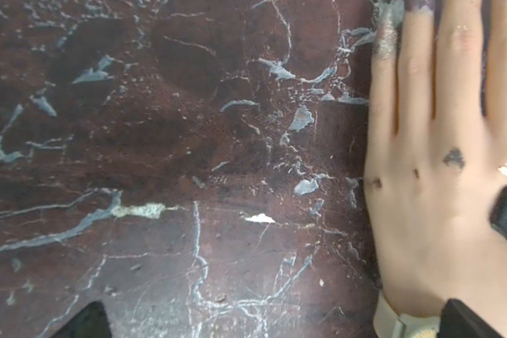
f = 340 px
> Is 0.2 m more than the distance from the fingertips to the watch? Return a boolean.
true
